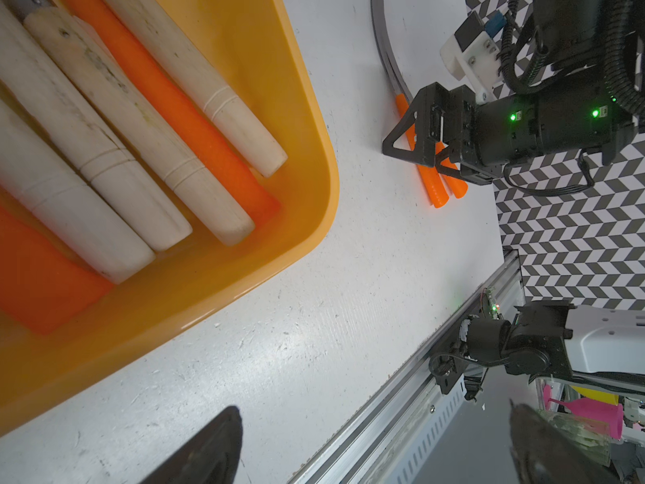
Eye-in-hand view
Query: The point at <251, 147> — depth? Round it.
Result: 18 centimeters from the camera.
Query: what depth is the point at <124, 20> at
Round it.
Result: Its depth is about 16 centimeters.
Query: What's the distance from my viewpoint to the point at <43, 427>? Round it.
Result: It's roughly 15 centimeters from the lens.
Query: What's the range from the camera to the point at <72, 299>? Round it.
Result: It's about 14 centimeters away.
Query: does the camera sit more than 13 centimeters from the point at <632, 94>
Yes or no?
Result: Yes
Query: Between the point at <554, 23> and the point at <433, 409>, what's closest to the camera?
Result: The point at <554, 23> is closer.
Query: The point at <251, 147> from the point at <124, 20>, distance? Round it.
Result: My estimate is 8 centimeters.
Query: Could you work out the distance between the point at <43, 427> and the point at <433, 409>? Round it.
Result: Roughly 39 centimeters in a straight line.
